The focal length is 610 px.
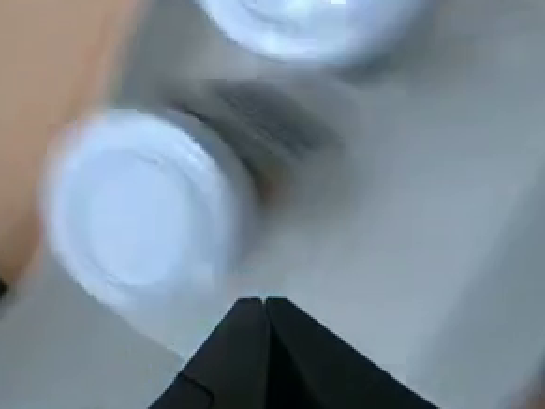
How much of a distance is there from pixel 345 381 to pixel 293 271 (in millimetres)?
169

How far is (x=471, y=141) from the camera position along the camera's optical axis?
217mm

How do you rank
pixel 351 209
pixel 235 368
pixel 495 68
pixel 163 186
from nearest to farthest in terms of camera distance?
pixel 235 368 < pixel 163 186 < pixel 495 68 < pixel 351 209

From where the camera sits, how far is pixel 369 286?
0.775 ft

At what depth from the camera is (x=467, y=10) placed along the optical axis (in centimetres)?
20.9

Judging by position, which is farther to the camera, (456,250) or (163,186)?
(456,250)

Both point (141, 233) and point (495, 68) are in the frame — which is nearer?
point (141, 233)

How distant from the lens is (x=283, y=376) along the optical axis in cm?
8.3

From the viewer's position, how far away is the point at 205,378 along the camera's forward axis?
2.84 inches

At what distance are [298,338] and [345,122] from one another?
0.148 metres

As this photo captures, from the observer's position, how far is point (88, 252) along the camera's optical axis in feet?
0.426

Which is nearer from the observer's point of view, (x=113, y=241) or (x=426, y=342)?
(x=113, y=241)

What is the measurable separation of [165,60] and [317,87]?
0.060 m

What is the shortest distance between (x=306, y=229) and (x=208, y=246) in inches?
4.63

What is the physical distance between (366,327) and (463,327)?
0.115 feet

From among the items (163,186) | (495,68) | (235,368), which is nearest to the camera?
(235,368)

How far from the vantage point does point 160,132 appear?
12.1cm

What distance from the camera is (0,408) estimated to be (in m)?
0.235

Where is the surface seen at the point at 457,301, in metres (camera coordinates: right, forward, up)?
(0.067, 0.230, -0.036)

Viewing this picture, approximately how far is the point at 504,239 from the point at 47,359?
7.29 inches

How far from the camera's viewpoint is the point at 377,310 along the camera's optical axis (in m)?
0.238

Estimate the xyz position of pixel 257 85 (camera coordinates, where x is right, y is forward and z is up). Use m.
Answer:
(-0.006, 0.230, 0.044)

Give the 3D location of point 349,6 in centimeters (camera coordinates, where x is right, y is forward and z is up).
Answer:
(1.3, 10.9, 3.4)
